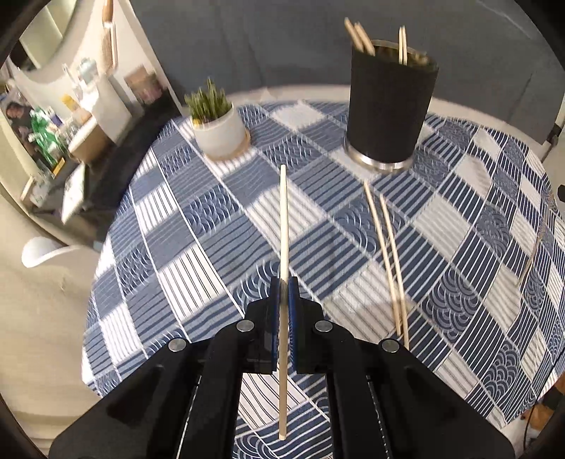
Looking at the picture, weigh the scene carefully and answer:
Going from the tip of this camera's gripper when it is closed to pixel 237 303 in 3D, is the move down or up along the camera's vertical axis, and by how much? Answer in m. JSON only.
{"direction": "down", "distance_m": 0.045}

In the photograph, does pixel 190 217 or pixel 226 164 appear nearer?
pixel 190 217

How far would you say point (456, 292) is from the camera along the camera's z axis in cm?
18.6

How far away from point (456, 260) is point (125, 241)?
0.477 metres

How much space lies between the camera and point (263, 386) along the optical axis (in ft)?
0.583

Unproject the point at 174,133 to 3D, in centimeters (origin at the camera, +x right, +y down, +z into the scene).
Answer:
(-23.1, -20.8, 39.6)

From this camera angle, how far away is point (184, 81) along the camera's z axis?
0.399 meters

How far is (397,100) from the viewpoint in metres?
0.177

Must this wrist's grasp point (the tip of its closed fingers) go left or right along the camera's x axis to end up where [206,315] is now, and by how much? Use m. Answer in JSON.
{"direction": "left", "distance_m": 0.084}

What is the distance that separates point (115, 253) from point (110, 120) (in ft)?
0.950

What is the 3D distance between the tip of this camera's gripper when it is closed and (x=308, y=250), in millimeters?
114

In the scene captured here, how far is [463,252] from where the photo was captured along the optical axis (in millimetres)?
205

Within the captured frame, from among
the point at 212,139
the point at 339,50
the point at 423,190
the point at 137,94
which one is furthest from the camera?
the point at 137,94

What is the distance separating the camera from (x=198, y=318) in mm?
220

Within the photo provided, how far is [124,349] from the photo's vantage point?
0.205 metres

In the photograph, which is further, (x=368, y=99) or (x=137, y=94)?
(x=137, y=94)

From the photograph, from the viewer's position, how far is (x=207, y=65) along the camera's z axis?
362mm

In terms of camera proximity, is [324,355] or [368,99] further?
[368,99]

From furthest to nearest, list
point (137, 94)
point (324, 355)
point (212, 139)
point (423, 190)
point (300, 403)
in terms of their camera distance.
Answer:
point (137, 94)
point (212, 139)
point (423, 190)
point (300, 403)
point (324, 355)

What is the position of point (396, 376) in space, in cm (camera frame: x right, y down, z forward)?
(3.3, 4.3, 4.6)

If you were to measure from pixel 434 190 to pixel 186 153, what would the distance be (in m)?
0.414

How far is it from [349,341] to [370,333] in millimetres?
157

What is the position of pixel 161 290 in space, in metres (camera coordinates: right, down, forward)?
(-0.154, 0.078, 0.241)

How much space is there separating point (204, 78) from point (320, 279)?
1.620 ft

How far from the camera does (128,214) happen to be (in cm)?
31.2

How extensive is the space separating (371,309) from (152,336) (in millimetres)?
261

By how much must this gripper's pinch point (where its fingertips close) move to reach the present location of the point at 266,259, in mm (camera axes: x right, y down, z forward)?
(-17, -2, 111)
